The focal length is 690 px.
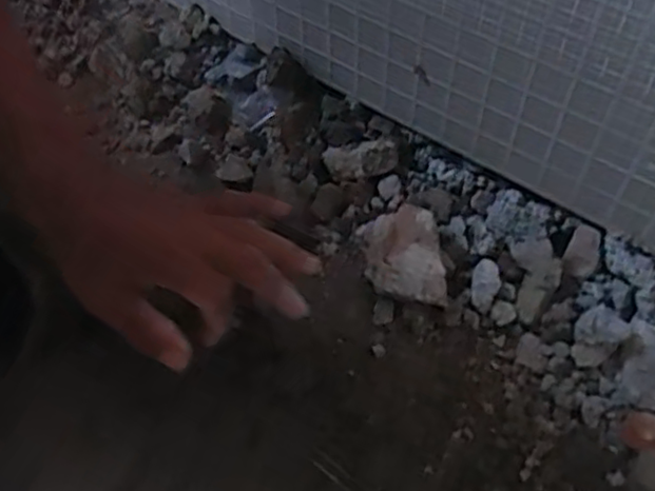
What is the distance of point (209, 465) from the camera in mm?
430

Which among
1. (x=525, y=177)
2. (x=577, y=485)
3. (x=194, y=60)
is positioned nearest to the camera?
(x=577, y=485)

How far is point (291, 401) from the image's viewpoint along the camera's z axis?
43.7cm

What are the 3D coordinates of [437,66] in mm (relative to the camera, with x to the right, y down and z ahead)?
(70, -114, 443)

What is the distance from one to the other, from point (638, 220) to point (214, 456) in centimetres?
29.9

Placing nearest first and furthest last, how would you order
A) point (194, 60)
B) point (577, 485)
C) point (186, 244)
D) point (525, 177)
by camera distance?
point (186, 244)
point (577, 485)
point (525, 177)
point (194, 60)

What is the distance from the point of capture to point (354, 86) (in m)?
0.510

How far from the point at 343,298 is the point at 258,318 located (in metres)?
0.059

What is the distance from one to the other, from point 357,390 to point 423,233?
0.367 ft

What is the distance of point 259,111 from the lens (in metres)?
0.542

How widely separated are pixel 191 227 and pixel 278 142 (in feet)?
0.475

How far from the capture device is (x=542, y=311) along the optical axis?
17.96 inches

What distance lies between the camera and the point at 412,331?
0.459m

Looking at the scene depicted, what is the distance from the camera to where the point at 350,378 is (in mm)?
454

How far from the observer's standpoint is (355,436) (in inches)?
17.01

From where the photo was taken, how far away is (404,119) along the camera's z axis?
0.501 meters

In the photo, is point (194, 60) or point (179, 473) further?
point (194, 60)

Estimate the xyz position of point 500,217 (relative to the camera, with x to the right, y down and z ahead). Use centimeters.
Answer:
(11.8, -1.9, 47.3)

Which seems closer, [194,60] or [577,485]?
[577,485]

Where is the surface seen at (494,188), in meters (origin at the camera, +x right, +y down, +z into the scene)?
(0.119, -0.041, 0.495)

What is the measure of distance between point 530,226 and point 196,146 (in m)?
0.256

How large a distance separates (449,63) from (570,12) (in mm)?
93

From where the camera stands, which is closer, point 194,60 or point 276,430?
point 276,430
